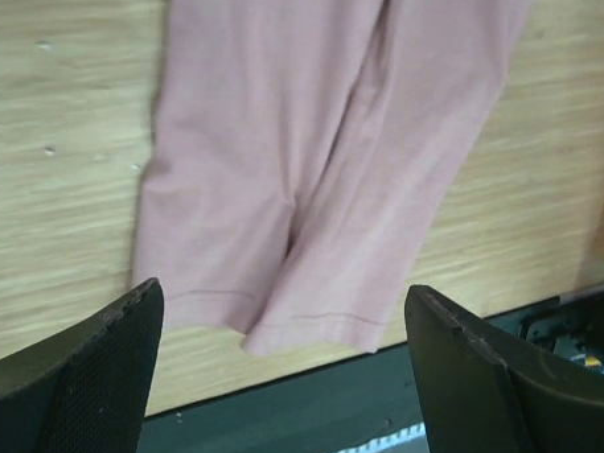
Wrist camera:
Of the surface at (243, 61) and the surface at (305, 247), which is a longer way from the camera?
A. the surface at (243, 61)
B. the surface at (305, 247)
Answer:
B.
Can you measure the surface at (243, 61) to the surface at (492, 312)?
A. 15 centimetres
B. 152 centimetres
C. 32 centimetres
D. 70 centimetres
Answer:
C.
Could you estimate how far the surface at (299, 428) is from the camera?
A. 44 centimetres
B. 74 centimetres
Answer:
A.
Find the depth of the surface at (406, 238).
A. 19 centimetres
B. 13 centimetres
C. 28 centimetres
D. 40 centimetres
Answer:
D.
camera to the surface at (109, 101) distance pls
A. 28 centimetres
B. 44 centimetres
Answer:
A.
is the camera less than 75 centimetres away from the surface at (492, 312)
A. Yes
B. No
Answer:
A.
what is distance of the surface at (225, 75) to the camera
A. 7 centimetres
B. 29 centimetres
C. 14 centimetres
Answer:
B.
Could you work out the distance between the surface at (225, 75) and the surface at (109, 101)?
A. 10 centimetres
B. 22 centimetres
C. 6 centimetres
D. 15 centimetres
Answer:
C.
